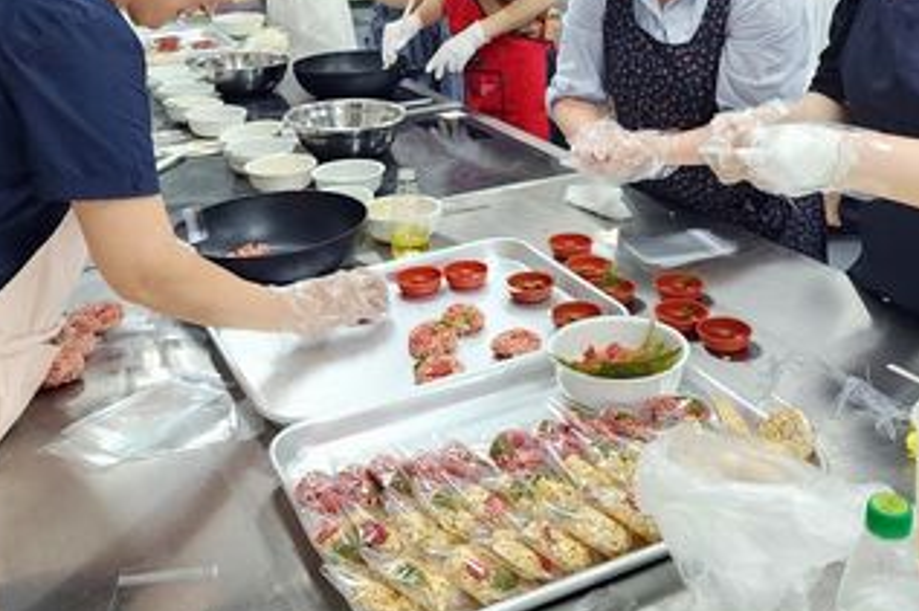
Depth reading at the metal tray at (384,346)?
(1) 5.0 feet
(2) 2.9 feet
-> 1
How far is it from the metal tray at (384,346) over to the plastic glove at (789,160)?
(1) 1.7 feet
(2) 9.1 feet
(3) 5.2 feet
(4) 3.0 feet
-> 1
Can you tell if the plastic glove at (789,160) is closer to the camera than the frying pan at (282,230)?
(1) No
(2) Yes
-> 2
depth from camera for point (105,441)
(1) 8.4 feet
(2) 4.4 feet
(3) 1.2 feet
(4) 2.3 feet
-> 2
